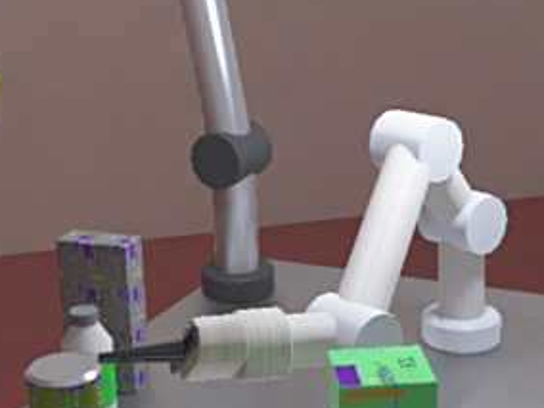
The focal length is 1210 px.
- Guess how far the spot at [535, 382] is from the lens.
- 1.36 meters
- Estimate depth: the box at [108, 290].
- 1.32 meters
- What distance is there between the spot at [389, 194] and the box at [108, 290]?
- 0.32 meters
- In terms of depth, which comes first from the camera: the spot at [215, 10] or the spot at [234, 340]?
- the spot at [234, 340]
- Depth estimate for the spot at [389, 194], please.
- 1.28 meters
